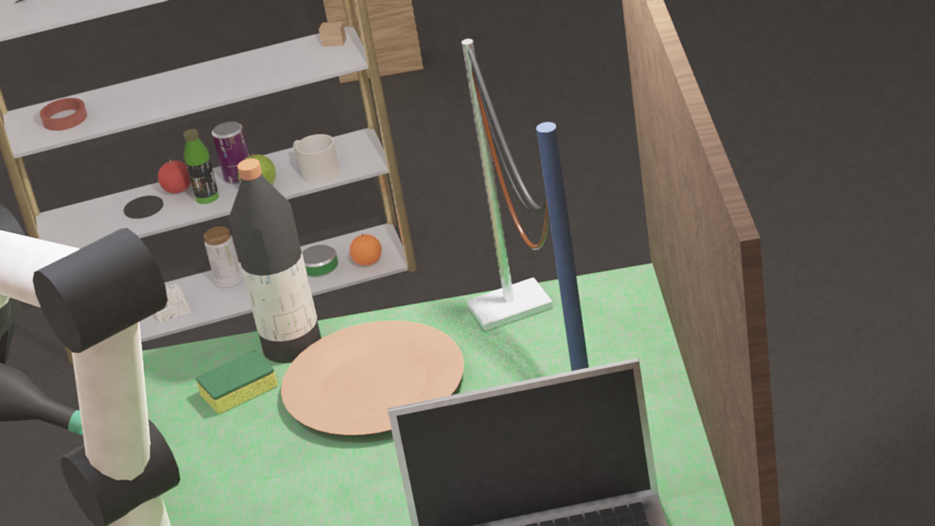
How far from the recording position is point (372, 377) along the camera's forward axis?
2.713 metres

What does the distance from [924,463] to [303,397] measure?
132.6 centimetres

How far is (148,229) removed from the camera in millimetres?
4027

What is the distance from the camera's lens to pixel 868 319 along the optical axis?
3845 mm

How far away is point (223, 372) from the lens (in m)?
2.726

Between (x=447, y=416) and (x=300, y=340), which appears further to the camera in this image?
(x=300, y=340)

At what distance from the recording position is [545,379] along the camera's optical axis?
91.77 inches

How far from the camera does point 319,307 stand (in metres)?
4.164

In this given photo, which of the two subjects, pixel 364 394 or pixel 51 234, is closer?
pixel 364 394

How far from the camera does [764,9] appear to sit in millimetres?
5005

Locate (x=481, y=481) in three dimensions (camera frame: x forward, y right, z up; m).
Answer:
(2.376, 0.017, -0.271)

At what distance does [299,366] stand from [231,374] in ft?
0.318

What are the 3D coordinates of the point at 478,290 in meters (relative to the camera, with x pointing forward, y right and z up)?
(4.129, 0.023, -0.059)

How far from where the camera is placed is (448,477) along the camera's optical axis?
7.769ft

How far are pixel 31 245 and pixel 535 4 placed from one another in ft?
10.350

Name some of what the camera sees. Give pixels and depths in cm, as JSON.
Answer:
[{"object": "bottle", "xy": [272, 267], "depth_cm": 268.5}]

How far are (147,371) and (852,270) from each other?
5.699 ft

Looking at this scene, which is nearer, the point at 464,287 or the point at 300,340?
the point at 300,340
